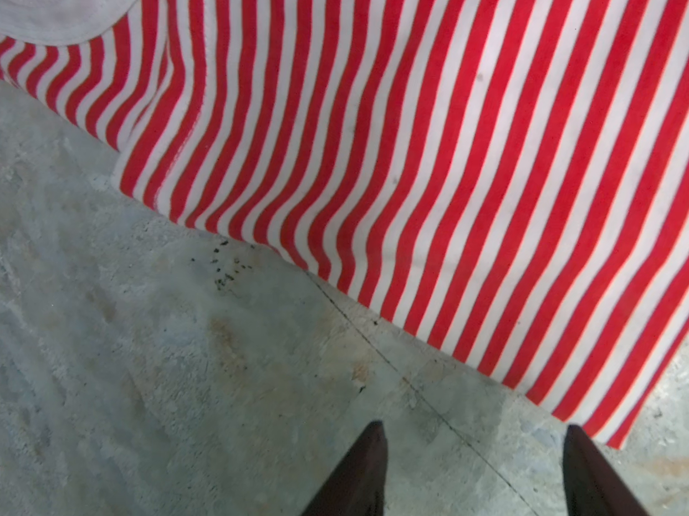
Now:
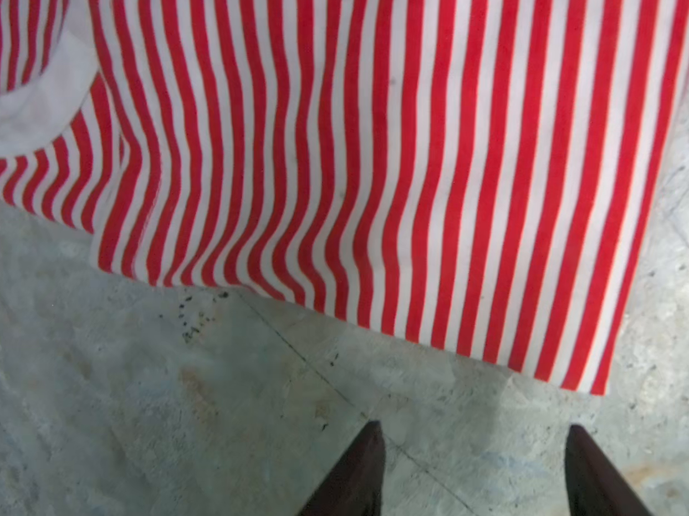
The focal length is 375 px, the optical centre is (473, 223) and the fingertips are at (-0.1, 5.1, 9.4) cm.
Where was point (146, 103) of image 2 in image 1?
[202, 26]
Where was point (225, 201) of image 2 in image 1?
[267, 154]
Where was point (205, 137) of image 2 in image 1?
[259, 80]
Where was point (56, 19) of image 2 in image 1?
out of view
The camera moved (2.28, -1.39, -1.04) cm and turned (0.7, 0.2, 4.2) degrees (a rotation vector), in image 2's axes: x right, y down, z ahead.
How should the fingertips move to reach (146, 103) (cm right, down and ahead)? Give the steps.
Match in image 1: (202, 26)
Lens distortion: small, but non-square pixels can throw off triangulation
Depth by eye ≈ 14.4 cm
Right of the camera ≈ -12.6 cm
Down from the camera ≈ -4.4 cm
From the fingertips = (right, down, depth) − fingertips = (-12.6, -4.4, 14.4) − (-0.1, 5.1, 9.4) = (-12.5, -9.5, 5.0) cm
Between the fingers? no
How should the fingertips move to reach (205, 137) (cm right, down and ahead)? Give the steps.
Match in image 1: (259, 80)
Lens distortion: small
Corrected for the turn = (259, 80) rotated by (-0.7, -0.2, -4.2) degrees = (248, 101)
Parallax in x = 248 − 205 = 43 px
Pixels from centre = 248 − 473 = -225 px
Depth = (focal length × move right − pixels from centre × move ahead) ÷ parallax = (375 × 2.28 − (-225) × (-1.04)) ÷ 43 = (855 − 234) ÷ 43 = 621 ÷ 43 = 14.4 cm
Right of the camera ≈ -10.3 cm
Down from the camera ≈ -3.1 cm
From the fingertips = (right, down, depth) − fingertips = (-10.3, -3.1, 14.4) − (-0.1, 5.1, 9.4) = (-10.2, -8.2, 5.0) cm
Between the fingers? no
